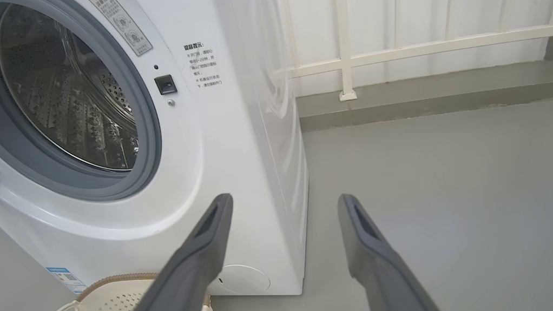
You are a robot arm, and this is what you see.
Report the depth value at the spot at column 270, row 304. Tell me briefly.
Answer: Maybe 0.530 meters.
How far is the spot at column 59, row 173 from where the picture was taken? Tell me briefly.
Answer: Approximately 0.457 meters.
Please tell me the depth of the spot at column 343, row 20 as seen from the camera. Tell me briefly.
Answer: It's roughly 0.969 meters from the lens.
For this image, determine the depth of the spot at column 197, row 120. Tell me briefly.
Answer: Around 0.326 meters.
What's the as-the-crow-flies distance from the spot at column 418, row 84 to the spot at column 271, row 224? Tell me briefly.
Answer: roughly 1.040 meters
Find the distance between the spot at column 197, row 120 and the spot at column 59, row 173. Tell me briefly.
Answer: About 0.322 meters.
